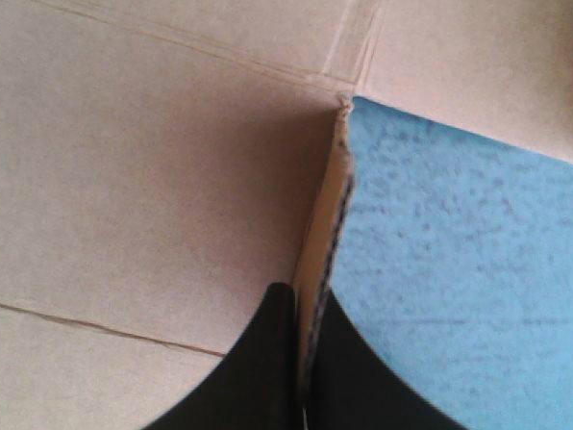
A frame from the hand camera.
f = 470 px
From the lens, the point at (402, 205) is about 0.205 m away.
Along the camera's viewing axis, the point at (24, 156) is 0.172 m out.
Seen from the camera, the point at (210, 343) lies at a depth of 0.208 m.
